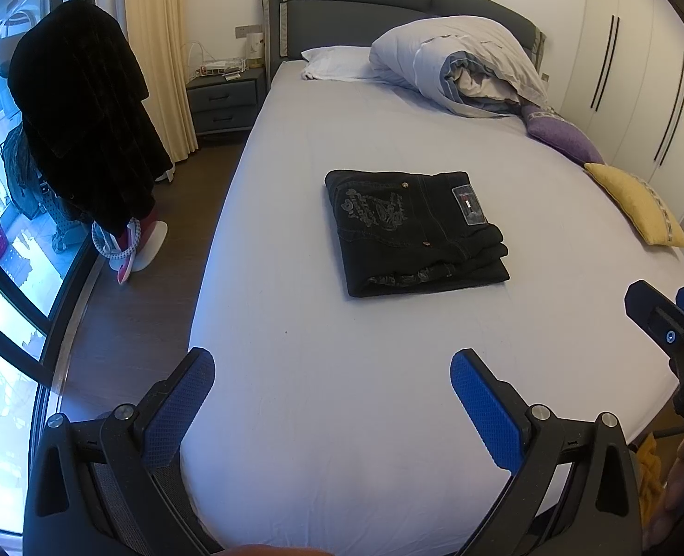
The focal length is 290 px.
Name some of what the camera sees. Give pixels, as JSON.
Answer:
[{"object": "bed", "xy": [341, 411]}, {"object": "black pants", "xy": [414, 230]}]

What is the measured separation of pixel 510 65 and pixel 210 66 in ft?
5.311

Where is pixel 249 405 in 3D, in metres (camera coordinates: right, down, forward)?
(-0.079, 0.109, 0.224)

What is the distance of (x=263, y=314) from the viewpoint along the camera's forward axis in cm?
28.4

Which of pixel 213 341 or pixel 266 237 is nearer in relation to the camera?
pixel 213 341

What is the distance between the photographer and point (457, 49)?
2.166 ft

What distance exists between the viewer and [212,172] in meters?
1.408

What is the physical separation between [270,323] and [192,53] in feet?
6.550

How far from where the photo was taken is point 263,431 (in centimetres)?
21.1

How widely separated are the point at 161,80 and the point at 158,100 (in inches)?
4.51

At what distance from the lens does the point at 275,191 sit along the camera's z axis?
41.3 cm

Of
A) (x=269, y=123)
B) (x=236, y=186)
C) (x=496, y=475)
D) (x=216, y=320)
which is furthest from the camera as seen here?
(x=269, y=123)

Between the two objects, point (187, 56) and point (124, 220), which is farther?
point (187, 56)

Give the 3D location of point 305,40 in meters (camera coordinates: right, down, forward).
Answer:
(-0.204, -1.401, 1.287)

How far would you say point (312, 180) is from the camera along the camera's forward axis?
440mm

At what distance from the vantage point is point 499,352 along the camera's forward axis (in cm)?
27.1

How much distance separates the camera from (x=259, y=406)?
0.224 meters

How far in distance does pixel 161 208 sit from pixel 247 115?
778 mm
